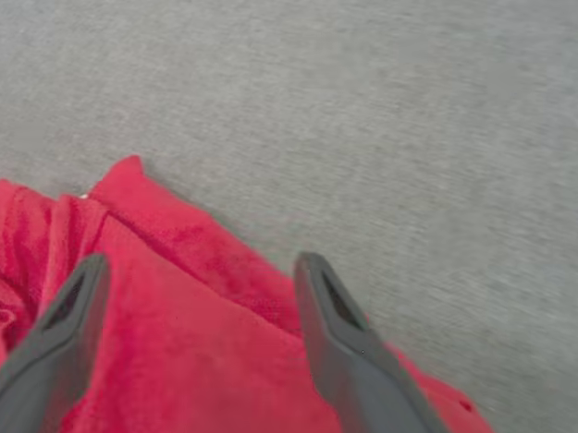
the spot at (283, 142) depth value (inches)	8.8
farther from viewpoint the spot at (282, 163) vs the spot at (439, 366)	spot at (282, 163)
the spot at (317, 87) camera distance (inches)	9.3
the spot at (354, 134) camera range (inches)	8.9
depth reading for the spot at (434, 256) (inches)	8.0
